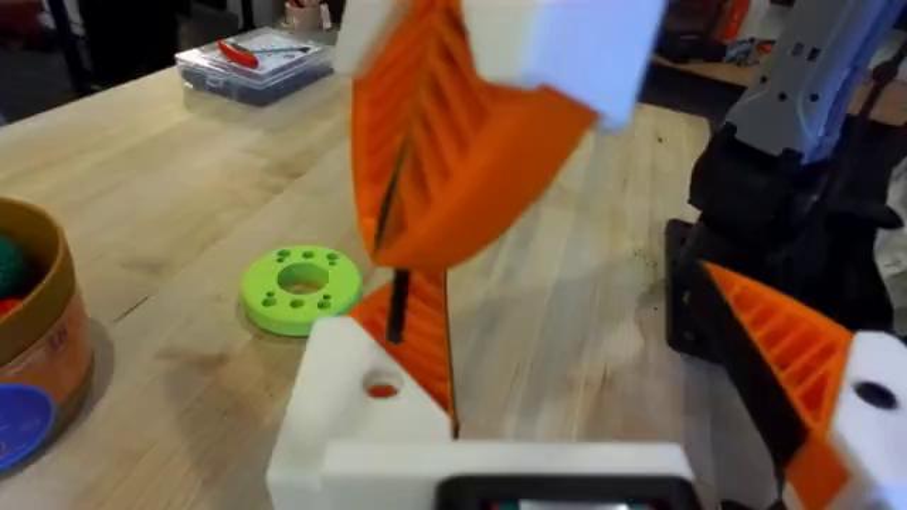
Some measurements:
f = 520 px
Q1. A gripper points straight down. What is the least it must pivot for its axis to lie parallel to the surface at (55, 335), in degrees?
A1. 5

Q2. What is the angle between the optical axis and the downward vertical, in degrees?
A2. 53

